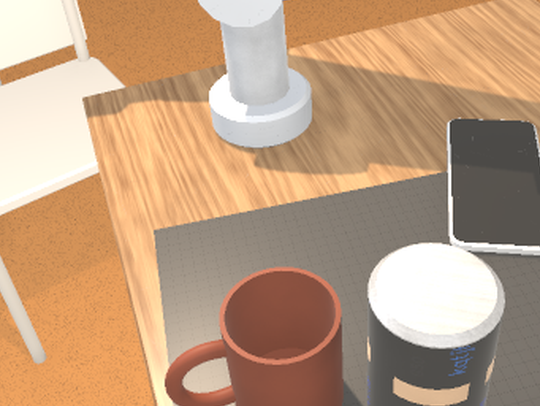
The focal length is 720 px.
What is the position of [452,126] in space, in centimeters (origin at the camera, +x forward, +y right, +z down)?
(62.8, 16.1, -6.8)

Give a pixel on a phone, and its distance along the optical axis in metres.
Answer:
(498, 187), 0.564 metres

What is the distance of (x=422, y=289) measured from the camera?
34.8 cm

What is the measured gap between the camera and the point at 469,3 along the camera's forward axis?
2754mm

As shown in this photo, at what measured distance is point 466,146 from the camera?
1.986ft

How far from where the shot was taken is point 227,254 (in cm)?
54.7

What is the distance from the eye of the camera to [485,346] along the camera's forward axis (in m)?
0.34

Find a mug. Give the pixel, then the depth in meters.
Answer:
[273,330], 0.460 meters

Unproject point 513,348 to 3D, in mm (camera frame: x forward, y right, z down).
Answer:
(463, 158, 93)

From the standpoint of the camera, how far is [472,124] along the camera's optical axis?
62.7 centimetres

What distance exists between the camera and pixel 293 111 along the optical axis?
2.050 ft

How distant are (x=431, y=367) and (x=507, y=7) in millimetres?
582

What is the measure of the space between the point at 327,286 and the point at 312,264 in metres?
0.12

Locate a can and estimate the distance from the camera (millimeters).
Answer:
[429, 354], 333 millimeters

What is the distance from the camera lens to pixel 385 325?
339mm
